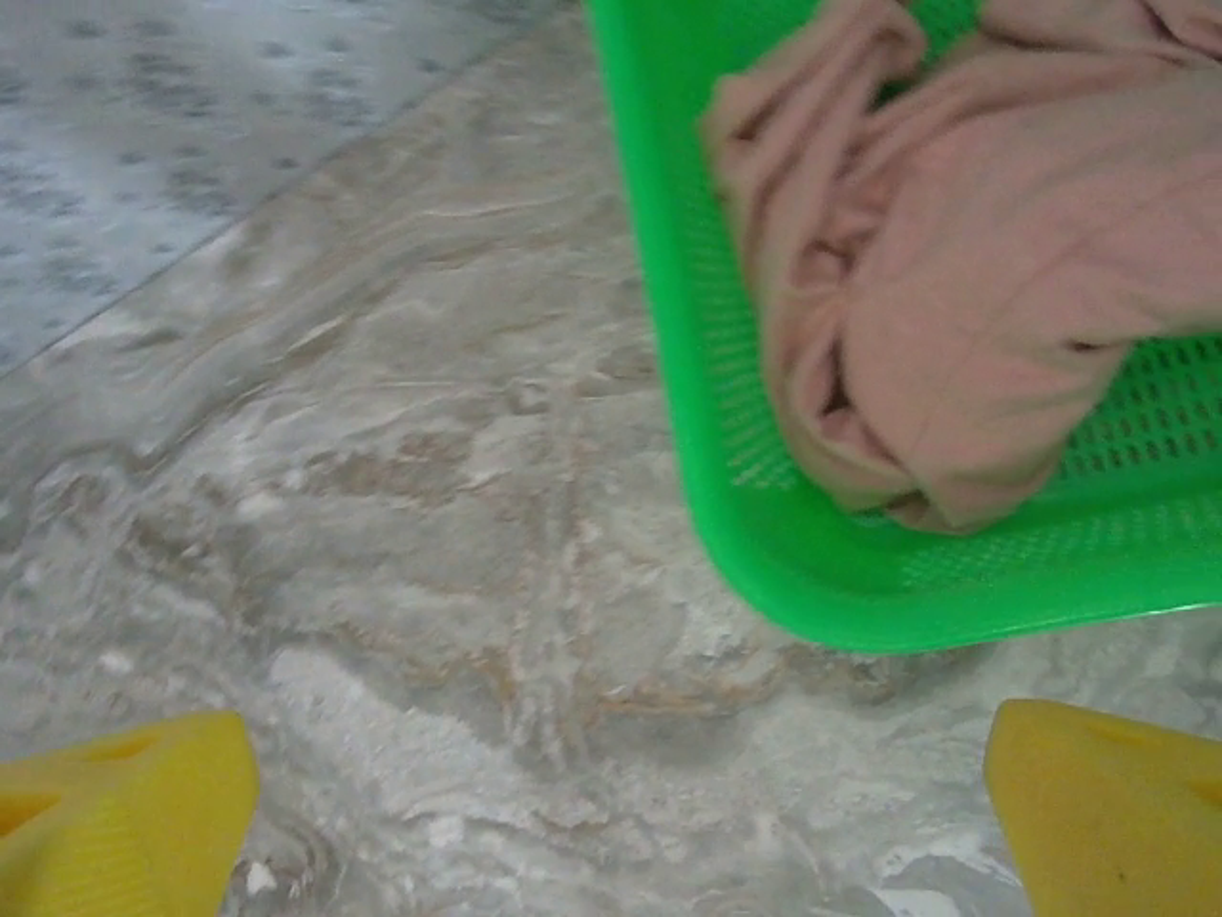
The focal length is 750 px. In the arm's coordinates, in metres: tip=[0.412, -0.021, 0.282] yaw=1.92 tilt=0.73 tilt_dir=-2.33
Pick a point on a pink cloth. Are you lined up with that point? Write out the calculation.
Pink cloth: at (961, 249)
Where the gripper would land, going straight down: (838, 640)
Offset right in the image ≈ 0.061 m
Offset up in the image ≈ 0.138 m
Image right, in the arm's axes = (cos(yaw), sin(yaw)) = (cos(1.92), sin(1.92)) = (-0.342, 0.940)
Image up, in the arm's axes = (-sin(yaw), cos(yaw)) = (-0.940, -0.342)
Move = offset right * image right + offset up * image up = 0.061 * (-0.342, 0.940) + 0.138 * (-0.940, -0.342) = (-0.151, 0.010) m
New position = tip + move = (0.412, -0.021) + (-0.151, 0.010) = (0.261, -0.011) m
Length of the move = sqrt((-0.151)^2 + 0.010^2) = 0.151 m
Lined up (within 0.02 m)? 0.151 >= 0.02, so no
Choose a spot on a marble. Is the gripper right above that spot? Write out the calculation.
Marble: at (340, 488)
Where the gripper would land, going straight down: (838, 640)
Offset right in the image ≈ -0.280 m
Offset up in the image ≈ 0.089 m
Image right, in the arm's axes = (cos(yaw), sin(yaw)) = (cos(1.92), sin(1.92)) = (-0.342, 0.940)
Image up, in the arm's axes = (-sin(yaw), cos(yaw)) = (-0.940, -0.342)
Move = offset right * image right + offset up * image up = -0.280 * (-0.342, 0.940) + 0.089 * (-0.940, -0.342) = (0.012, -0.294) m
New position = tip + move = (0.412, -0.021) + (0.012, -0.294) = (0.424, -0.315) m
Length of the move = sqrt(0.012^2 + (-0.294)^2) = 0.294 m
Lined up (within 0.02 m)? 0.294 >= 0.02, so no
